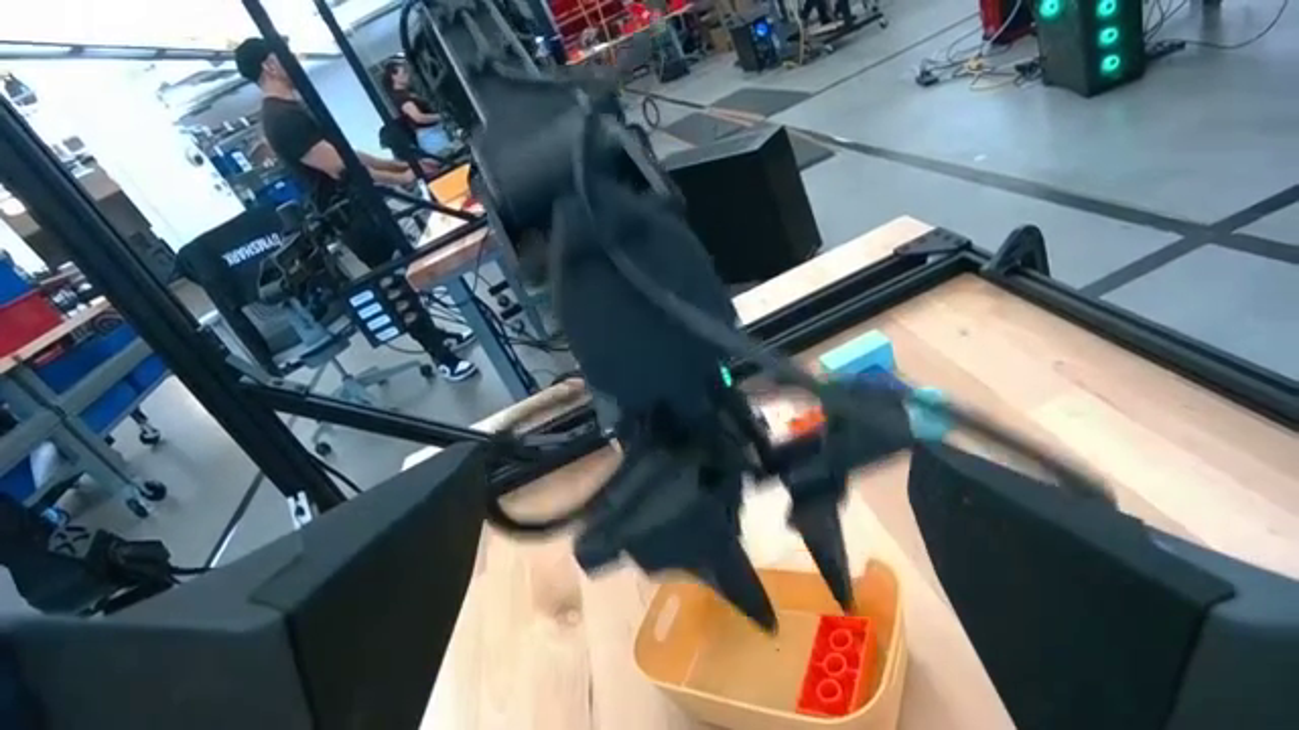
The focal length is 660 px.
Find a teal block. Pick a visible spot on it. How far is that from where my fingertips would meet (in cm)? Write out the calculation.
Where the fingertips would meet: at (710, 470), depth ≈ 10.9 cm
Teal block: at (863, 353), depth ≈ 60.1 cm
Forward = object depth − fingertip depth = 60.1 − 10.9 = 49.2 cm
Right of the fingertips ≈ 18.8 cm
Down from the fingertips ≈ -2.3 cm
Distance = √(forward² + right² + down²) = √(49.2² + 18.8² + (-2.3)²) = 52.7 cm
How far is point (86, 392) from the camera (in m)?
3.38
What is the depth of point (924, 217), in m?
2.72
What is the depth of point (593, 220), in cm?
23.4
